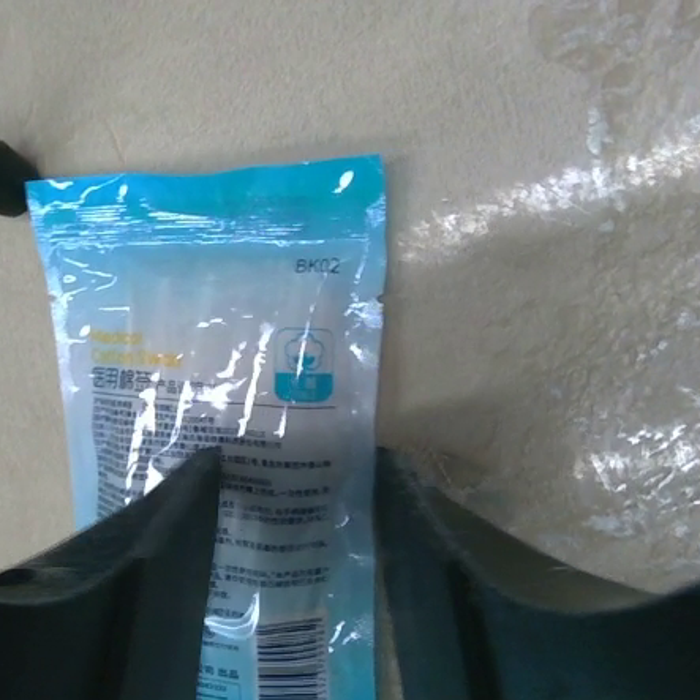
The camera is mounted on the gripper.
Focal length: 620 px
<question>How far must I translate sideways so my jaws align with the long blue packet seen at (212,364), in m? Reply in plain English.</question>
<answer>Seen from the wrist camera, the long blue packet seen at (212,364) is offset from the fingertips by 0.020 m left.</answer>
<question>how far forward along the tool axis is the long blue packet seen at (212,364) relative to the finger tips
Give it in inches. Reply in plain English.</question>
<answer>Depth-wise, along the approach, the long blue packet seen at (212,364) lies in front of the fingers by 0.7 in.</answer>
